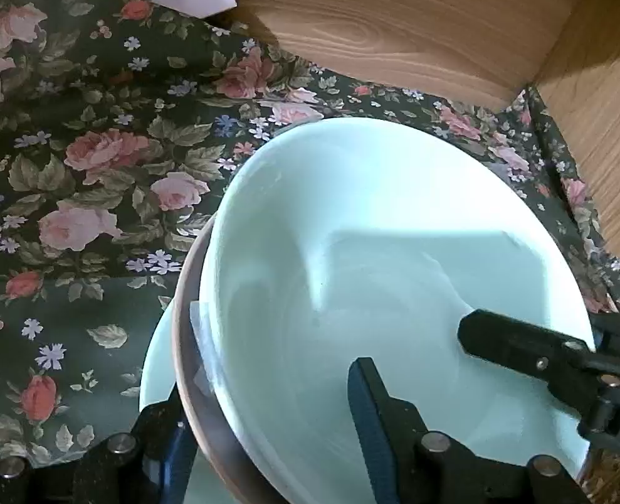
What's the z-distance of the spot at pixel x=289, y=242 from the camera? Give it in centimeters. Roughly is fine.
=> 13cm
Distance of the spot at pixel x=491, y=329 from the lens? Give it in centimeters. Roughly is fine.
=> 13cm
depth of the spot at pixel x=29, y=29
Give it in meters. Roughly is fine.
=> 0.17m
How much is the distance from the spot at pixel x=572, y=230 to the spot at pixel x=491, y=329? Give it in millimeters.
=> 329mm
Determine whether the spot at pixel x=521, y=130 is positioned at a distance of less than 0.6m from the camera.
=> yes
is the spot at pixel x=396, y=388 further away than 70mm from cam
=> yes
